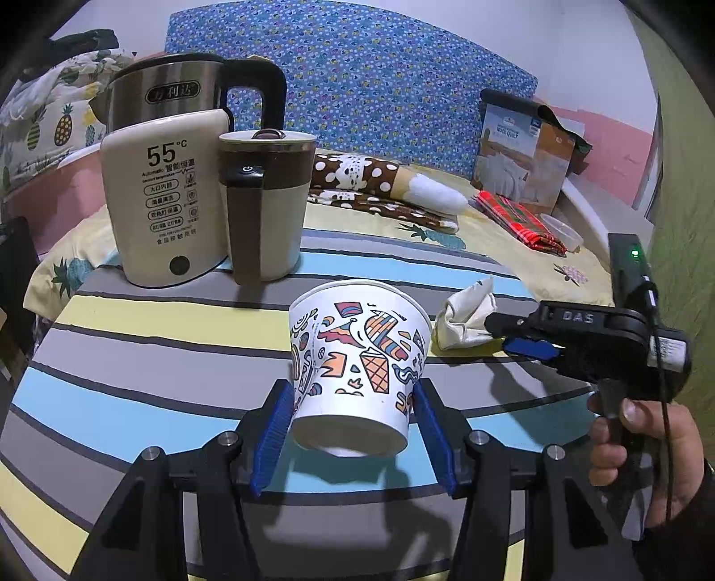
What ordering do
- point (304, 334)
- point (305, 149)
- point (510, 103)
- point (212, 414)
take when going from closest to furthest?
point (304, 334) → point (212, 414) → point (305, 149) → point (510, 103)

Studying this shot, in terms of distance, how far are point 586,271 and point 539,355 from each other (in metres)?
0.909

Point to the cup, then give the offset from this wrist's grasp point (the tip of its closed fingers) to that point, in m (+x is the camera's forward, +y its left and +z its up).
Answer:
(357,358), offset (-0.024, -0.001, 0.017)

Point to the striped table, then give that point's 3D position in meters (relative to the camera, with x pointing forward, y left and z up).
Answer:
(133, 358), at (0.158, 0.169, -0.034)

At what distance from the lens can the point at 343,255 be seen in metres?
0.316

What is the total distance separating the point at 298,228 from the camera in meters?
0.245

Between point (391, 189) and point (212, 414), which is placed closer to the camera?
point (212, 414)

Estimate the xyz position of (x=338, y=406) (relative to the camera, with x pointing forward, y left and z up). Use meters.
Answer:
(0.092, 0.006, -0.033)

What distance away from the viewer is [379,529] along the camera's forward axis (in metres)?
0.114

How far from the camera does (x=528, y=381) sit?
0.707 ft

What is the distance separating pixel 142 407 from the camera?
134 millimetres

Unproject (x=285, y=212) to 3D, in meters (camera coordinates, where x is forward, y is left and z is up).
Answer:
(0.214, 0.058, 0.084)

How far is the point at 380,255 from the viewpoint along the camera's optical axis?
0.331 m

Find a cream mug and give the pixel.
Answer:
(264, 210)

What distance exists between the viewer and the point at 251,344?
0.644 ft

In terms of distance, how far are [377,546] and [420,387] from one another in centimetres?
9.4

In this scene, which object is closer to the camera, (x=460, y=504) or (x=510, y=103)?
(x=460, y=504)

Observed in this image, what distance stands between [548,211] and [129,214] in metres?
1.520

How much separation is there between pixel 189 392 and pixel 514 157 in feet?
4.448

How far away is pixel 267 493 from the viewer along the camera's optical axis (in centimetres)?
12.0

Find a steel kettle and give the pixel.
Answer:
(179, 88)
